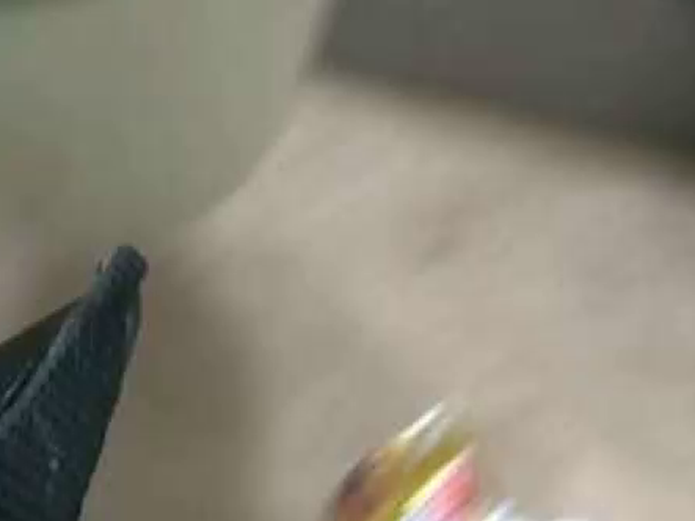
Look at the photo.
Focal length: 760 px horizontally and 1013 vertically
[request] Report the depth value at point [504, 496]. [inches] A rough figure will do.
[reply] About 17 inches.
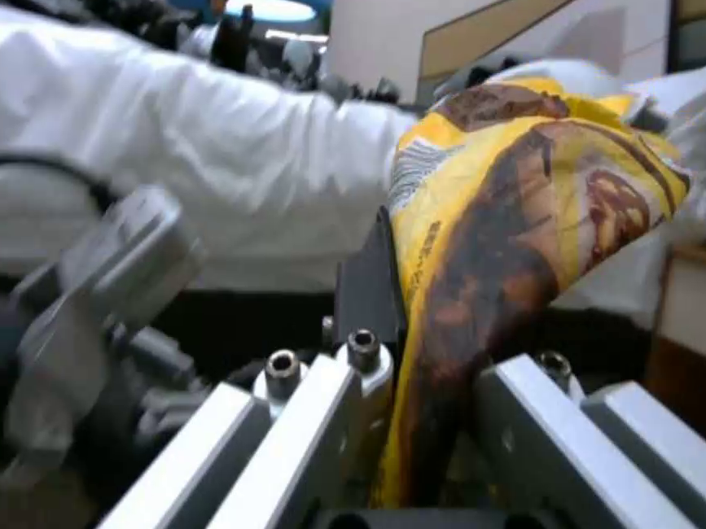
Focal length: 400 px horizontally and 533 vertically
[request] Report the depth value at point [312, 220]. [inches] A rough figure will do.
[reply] About 21 inches.
